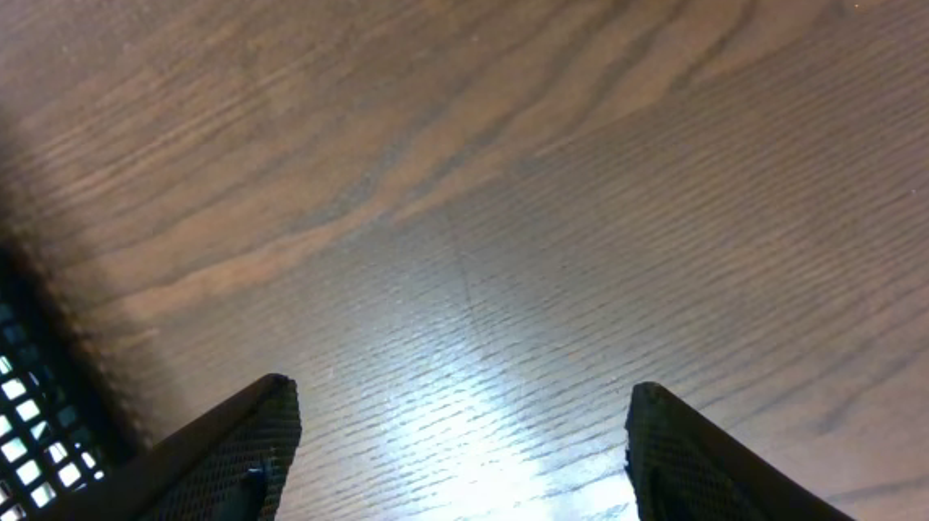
Prompt: You're looking through the wrist camera. How would you move to aim straight at the black basket near (36,442) (centimetres)? Use a full sentence.
Response: In its own frame, the gripper should go toward the black basket near (36,442) by 19.8 cm left and 12.2 cm down.

Prompt: Along the direction of approach, how far does the black basket near (36,442) lie ahead of the tips (centimetres)? Use a full sentence.
Response: To be level with the black basket near (36,442), the gripper must still advance 10.7 cm.

